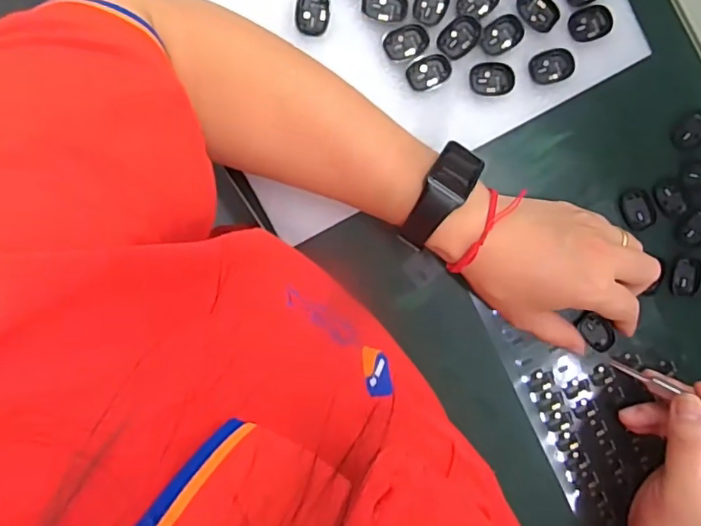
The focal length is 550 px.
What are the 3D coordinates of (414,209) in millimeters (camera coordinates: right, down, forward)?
(35, -29, 292)

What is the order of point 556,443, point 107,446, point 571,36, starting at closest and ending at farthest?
point 107,446 < point 571,36 < point 556,443

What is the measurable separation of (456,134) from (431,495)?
21.3cm

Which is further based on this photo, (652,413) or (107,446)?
(652,413)

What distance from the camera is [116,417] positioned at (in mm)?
147

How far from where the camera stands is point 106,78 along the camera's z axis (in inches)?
8.96

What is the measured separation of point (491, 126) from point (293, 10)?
0.450ft

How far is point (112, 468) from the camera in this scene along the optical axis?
0.470ft

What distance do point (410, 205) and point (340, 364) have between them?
0.314 feet

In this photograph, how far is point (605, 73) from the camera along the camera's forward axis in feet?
1.079

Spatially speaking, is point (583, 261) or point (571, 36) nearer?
point (583, 261)

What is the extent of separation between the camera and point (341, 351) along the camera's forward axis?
0.252 metres

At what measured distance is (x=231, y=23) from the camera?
0.952ft

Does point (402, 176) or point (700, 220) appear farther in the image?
point (700, 220)

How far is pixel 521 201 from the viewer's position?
1.003ft

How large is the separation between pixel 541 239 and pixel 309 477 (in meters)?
0.189

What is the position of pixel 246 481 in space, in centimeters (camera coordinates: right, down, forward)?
(-2.8, 6.1, 16.2)

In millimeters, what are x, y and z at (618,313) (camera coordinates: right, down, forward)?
(157, 30, 310)

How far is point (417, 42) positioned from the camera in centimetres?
32.6

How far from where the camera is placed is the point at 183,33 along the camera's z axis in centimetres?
27.0

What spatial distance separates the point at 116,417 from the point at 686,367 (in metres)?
0.362

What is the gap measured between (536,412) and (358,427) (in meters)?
0.214

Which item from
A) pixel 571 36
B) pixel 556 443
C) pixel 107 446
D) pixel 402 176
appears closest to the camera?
pixel 107 446
